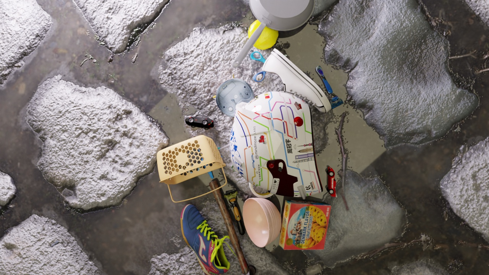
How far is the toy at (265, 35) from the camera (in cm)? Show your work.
Edges: (248, 28), (275, 42)
Actual span ≈ 9.4 cm
Span in pixels = √((275 - 248)² + (42 - 28)²) = 30 px
Focal length ≈ 350 px
Distance from the camera = focal length × actual span / span in pixels = 350 × 9.4 / 30 = 109.7 cm
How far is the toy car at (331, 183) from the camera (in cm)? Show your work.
Edges: (330, 167), (331, 196)
Actual span ≈ 9.1 cm
Span in pixels = √((331 - 330)² + (196 - 167)²) = 29 px
Distance from the camera = focal length × actual span / span in pixels = 350 × 9.1 / 29 = 109.8 cm
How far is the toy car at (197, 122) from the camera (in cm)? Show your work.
Edges: (184, 119), (214, 124)
Actual span ≈ 9.4 cm
Span in pixels = √((214 - 184)² + (124 - 119)²) = 30 px
Distance from the camera = focal length × actual span / span in pixels = 350 × 9.4 / 30 = 109.7 cm
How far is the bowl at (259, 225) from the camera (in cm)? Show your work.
Edges: (261, 198), (261, 247)
Actual span ≈ 15.2 cm
Span in pixels = 247 - 198 = 49 px
Distance from the camera = focal length × actual span / span in pixels = 350 × 15.2 / 49 = 108.6 cm
